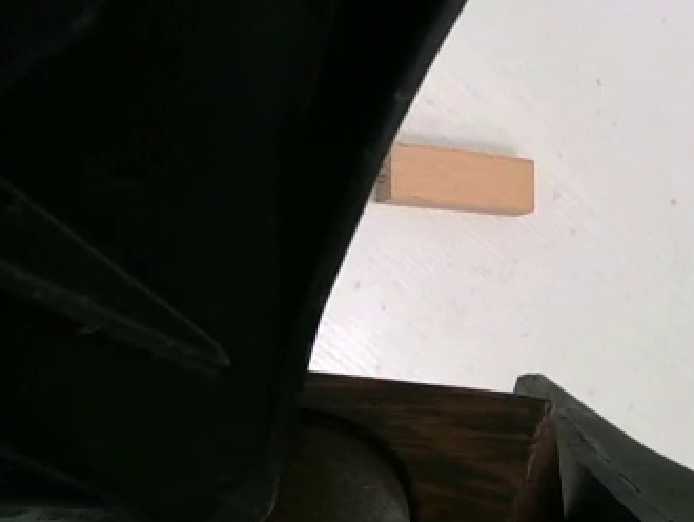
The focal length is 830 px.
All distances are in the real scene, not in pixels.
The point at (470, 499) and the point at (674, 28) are 42 cm apart.
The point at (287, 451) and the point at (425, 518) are 3 cm apart.
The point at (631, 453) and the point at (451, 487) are 3 cm apart.
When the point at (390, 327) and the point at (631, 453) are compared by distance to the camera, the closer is the point at (631, 453).
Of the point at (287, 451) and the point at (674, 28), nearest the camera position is the point at (287, 451).
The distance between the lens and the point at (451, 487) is 9 cm.
